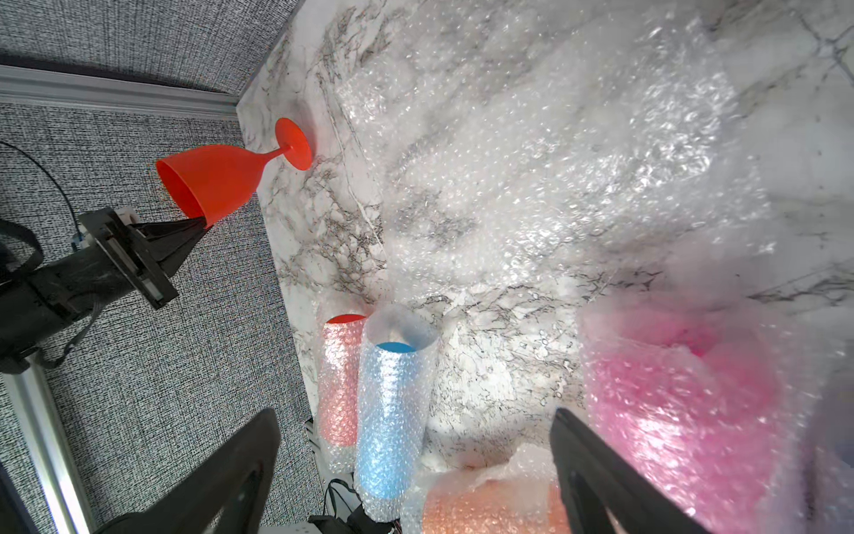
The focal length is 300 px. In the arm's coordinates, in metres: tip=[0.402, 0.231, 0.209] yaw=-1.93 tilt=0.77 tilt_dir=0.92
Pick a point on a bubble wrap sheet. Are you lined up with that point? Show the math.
Bubble wrap sheet: pixel (505, 497)
Where the gripper would land if lowered straight down: (590, 279)
Gap right in the image ≈ -0.031 m
Gap up in the image ≈ -0.189 m
Image right, in the arm's axes = (cos(yaw), sin(yaw)) = (cos(-1.93), sin(-1.93)) = (-0.352, -0.936)
Image up, in the arm's axes = (-sin(yaw), cos(yaw)) = (0.936, -0.352)
Move = gap right × image right + gap up × image up = -0.031 × (-0.352, -0.936) + (-0.189) × (0.936, -0.352) = (-0.166, 0.096) m
Target = tip + move = (0.402, 0.231) + (-0.166, 0.096) = (0.236, 0.327) m
Length of the move = √((-0.166)² + 0.096²) = 0.192 m
Lined up (within 0.02 m)? 0.192 ≥ 0.02, so no
